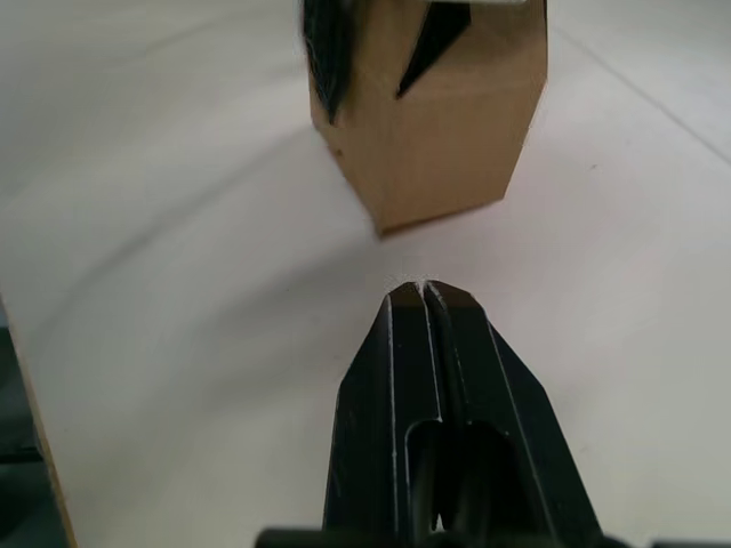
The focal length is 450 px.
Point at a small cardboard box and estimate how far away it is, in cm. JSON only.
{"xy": [423, 113], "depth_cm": 16.3}
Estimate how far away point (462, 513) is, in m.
0.061
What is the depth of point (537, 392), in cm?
6.5
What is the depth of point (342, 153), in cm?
21.8
